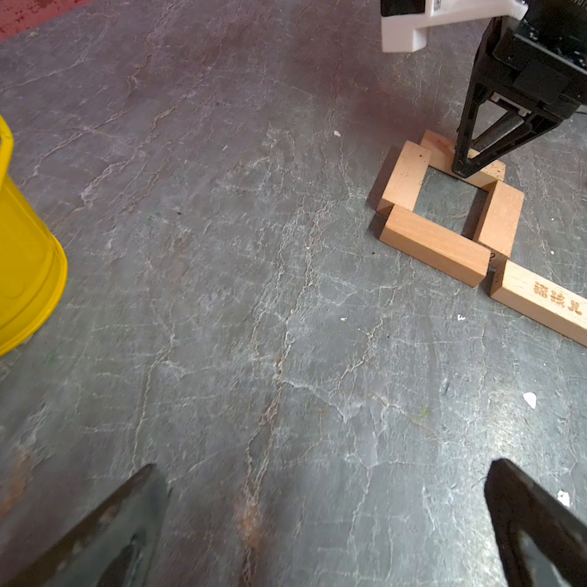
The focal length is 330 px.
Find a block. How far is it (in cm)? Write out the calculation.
Position in the image: (521, 290)
Edge pixels: (542, 324), (561, 287)
Size in pixels = √((561 - 542)² + (324 - 287)²) = 42 px
True size ≈ 2.8 cm
Distance = focal length × true size / size in pixels = 330 × 2.8 / 42 = 22.0 cm
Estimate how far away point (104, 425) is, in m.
0.156
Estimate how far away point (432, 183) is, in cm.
28.6
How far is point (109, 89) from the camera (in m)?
0.270
